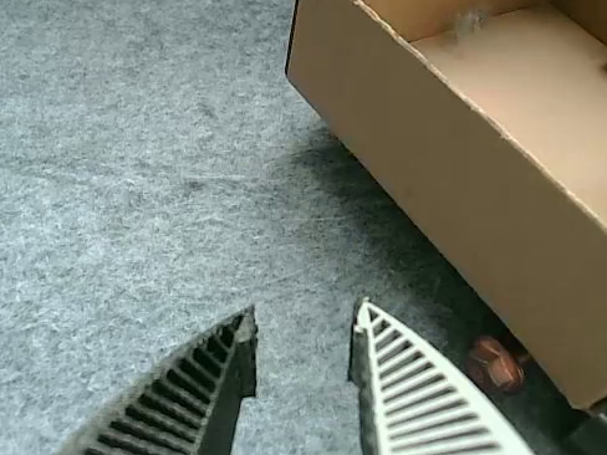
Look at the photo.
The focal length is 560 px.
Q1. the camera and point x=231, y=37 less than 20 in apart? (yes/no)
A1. Yes.

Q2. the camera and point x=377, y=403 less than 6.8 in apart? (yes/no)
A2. Yes.

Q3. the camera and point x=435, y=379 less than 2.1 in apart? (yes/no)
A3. No.

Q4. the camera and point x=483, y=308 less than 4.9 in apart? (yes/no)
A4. No.

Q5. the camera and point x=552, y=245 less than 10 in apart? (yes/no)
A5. Yes.

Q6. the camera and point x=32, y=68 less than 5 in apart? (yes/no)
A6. No.

